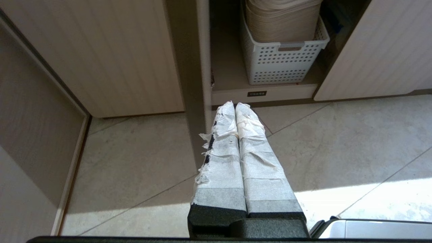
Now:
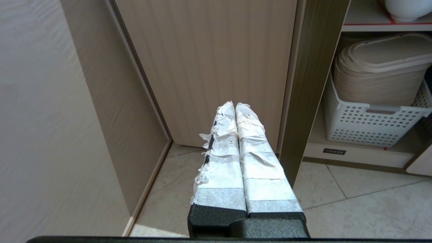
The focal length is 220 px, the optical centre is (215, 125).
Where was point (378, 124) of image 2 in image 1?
[289, 61]
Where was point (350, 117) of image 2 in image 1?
[265, 58]
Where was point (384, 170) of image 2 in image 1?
[298, 103]
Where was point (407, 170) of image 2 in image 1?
[314, 98]
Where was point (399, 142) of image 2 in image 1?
[306, 76]
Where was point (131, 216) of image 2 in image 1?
[59, 208]
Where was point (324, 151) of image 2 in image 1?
[248, 95]
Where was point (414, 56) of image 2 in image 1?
out of view
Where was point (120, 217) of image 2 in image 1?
[44, 213]
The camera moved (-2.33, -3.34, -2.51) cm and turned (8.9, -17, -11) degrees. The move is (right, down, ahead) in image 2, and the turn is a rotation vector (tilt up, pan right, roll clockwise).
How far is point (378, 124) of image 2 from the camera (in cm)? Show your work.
Match in image 1: (289, 61)
Lens distortion: small
Without the rotation = (289, 61) rotated by (-8.9, 17, 11) degrees = (378, 113)
Shift in y = 113 − 124 = -11 px
Pixels from centre = 113 − 125 = -12 px
Depth = (focal length × move down − pixels from centre × move ahead) / shift = (220 × (-3.34) − (-12) × (-2.51)) / (-11) = (-734.8 − 30.12) / (-11) = -764.92 / (-11) = 69.5 cm
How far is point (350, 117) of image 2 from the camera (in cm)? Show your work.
Match in image 1: (265, 58)
Lens distortion: small
Without the rotation = (265, 58) rotated by (-8.9, 17, 11) degrees = (348, 106)
Shift in y = 106 − 117 = -11 px
Pixels from centre = 106 − 125 = -19 px
Depth = (focal length × move down − pixels from centre × move ahead) / shift = (220 × (-3.34) − (-19) × (-2.51)) / (-11) = (-734.8 − 47.69) / (-11) = -782.49 / (-11) = 71.1 cm
